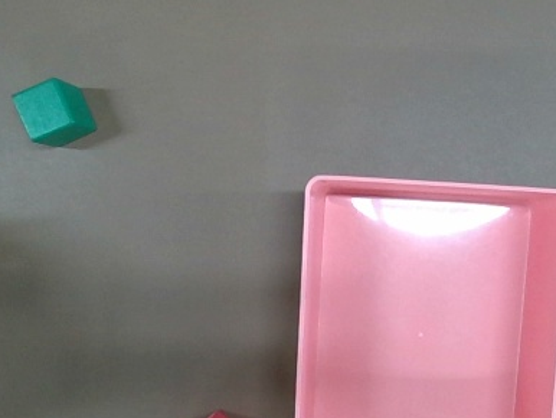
<question>Which way should the wrist camera pan, left or right, to bring the pink plastic rectangular bin at pixel column 432, row 288 to the middle of the image?
A: right
B: left</question>
<answer>A</answer>
<question>Suppose the image were accidentally flipped left-to-right. On which side of centre would the pink plastic rectangular bin at pixel column 432, row 288 then be, right or left?
A: left
B: right</question>
<answer>A</answer>
<question>In which direction, left or right, would the green cube at pixel column 52, row 108 travel across the frame if it were brought toward the middle?
A: right
B: left</question>
<answer>A</answer>
